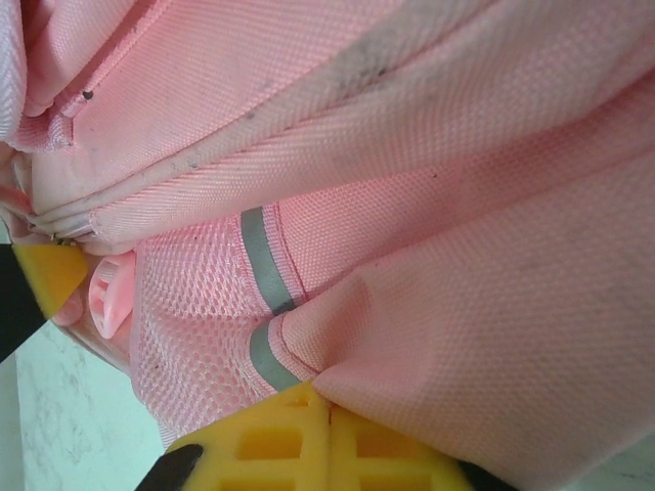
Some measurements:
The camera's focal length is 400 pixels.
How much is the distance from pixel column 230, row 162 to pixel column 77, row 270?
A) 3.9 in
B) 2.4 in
A)
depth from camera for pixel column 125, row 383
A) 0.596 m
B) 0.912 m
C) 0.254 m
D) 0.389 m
C)
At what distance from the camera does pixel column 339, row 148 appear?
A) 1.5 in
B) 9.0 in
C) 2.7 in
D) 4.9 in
C)
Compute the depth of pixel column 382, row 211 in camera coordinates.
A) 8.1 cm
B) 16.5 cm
A)
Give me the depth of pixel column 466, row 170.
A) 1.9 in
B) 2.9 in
B)
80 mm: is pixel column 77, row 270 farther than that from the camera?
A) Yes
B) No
A)
